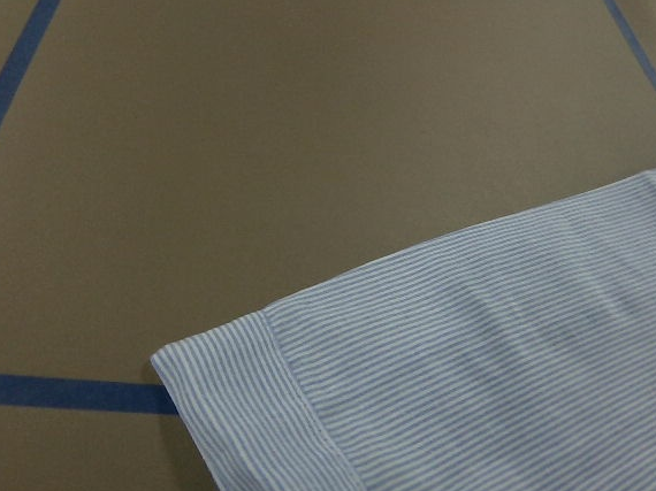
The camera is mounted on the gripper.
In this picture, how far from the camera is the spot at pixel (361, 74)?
304 millimeters from the camera.
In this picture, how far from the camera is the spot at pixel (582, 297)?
248 millimeters from the camera.
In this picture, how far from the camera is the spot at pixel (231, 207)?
229 millimeters from the camera.
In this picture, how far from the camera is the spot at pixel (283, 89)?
280 millimeters from the camera.
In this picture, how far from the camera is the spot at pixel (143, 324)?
189 millimeters from the camera.
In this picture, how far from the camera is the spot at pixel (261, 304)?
206 millimeters from the camera.
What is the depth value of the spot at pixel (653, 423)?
Somewhere near 218 millimeters.
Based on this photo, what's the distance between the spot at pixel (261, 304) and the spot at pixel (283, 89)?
Approximately 128 millimeters.
